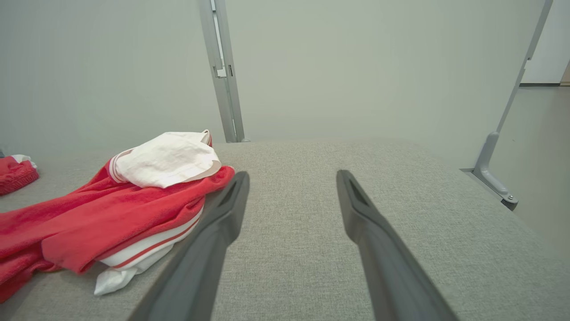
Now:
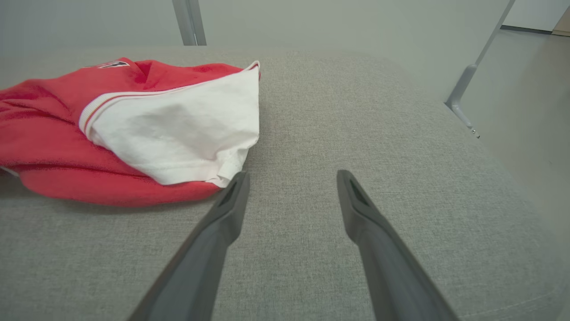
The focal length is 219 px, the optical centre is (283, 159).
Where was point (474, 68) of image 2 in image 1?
[496, 135]
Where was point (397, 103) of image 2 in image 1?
[443, 199]
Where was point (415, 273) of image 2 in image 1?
on the gripper
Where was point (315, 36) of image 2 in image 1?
[339, 120]
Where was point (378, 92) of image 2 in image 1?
[421, 188]
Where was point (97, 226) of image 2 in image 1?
out of view
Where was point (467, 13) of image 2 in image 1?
[479, 89]
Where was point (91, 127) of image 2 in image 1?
hidden
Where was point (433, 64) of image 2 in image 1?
[454, 135]
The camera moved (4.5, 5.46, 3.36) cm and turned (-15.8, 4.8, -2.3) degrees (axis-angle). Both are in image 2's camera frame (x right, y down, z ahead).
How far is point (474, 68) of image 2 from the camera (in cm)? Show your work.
Same point in image 1: (496, 135)
Lens distortion: too large to triangulate
Depth by eye ≈ 79.0 cm
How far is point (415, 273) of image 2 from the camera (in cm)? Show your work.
Same point in image 1: it moves with the camera, so can't triangulate
Depth by eye ≈ 5.8 cm
